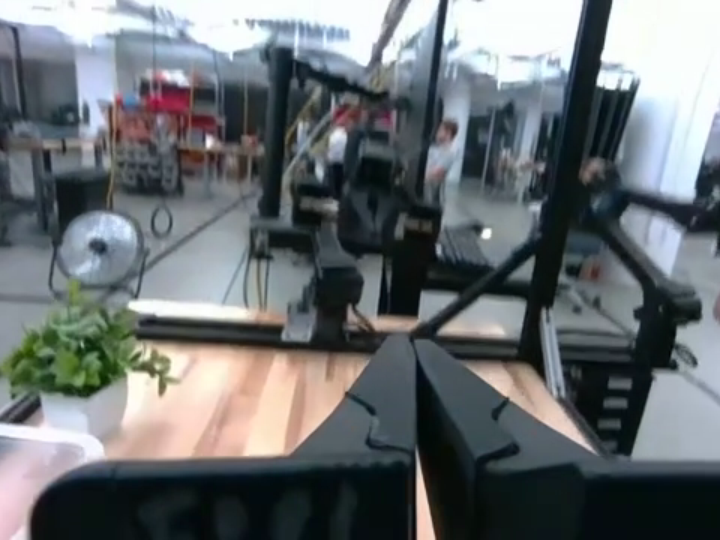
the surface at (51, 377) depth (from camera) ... 51.2cm
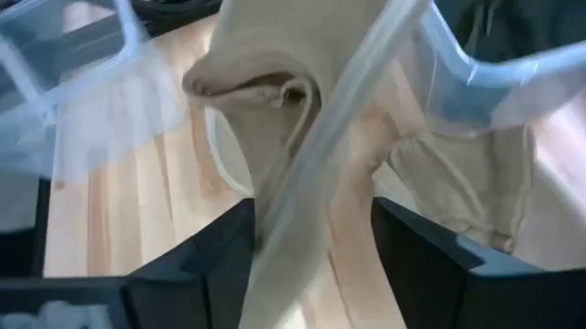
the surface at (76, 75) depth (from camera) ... 51.2cm
